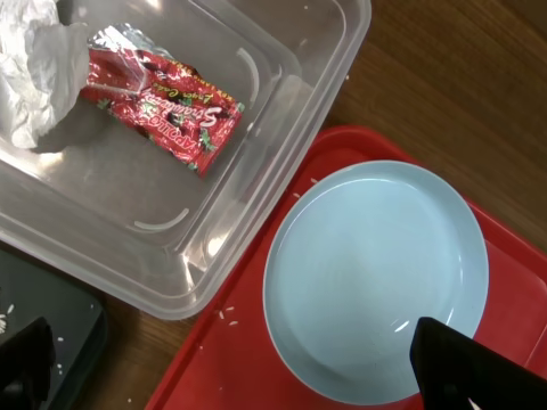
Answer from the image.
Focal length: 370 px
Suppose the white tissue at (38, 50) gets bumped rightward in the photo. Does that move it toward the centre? yes
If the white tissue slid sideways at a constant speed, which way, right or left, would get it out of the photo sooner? left
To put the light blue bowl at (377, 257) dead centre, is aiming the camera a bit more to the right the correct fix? yes
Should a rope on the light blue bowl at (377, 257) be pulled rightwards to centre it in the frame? no
